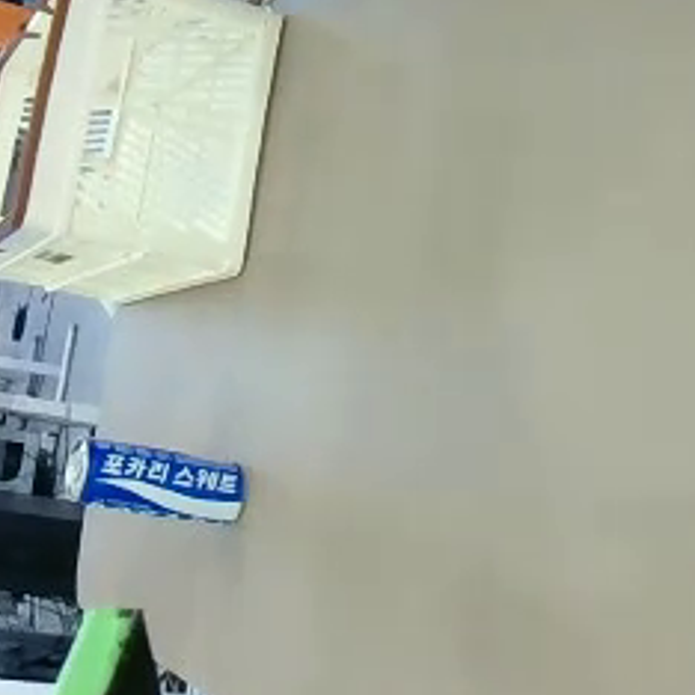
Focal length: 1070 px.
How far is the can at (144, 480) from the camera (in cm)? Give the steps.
Physical span ≈ 12.8 cm
Edges: (86, 472), (245, 494)
Apparent span = √((245 − 86)² + (494 − 472)²) = 161 px
Depth = focal length × physical span ÷ apparent span = 1070 × 12.8 ÷ 161 = 85.1 cm
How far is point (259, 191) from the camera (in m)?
0.932
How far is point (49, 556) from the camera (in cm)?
374.3
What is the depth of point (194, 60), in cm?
91.3
